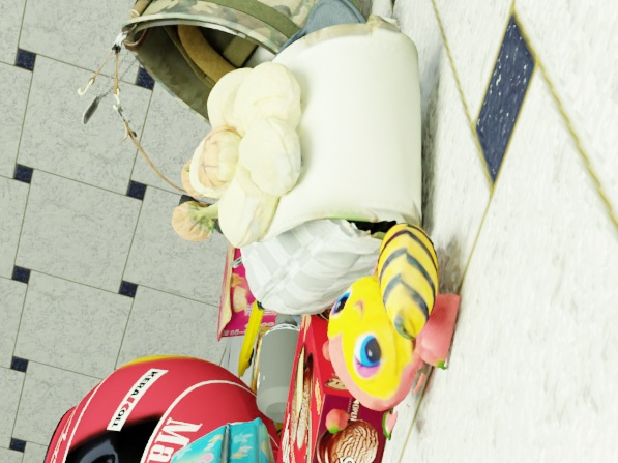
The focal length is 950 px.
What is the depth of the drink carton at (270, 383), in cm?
96.3
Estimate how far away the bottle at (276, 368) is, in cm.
83.0
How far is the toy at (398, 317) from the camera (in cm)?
40.9
